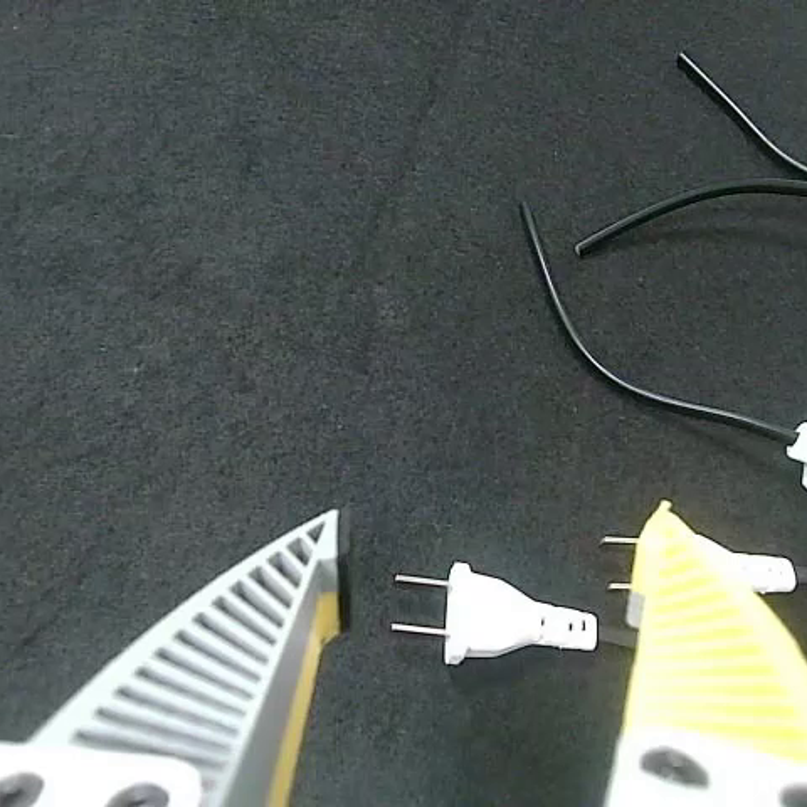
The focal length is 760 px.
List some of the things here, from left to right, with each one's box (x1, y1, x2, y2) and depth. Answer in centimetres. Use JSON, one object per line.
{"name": "white power plug", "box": [392, 562, 599, 664], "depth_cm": 19.1}
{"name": "black cable", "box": [520, 202, 799, 444], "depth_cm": 22.7}
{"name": "white power plug", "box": [602, 533, 799, 595], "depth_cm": 20.2}

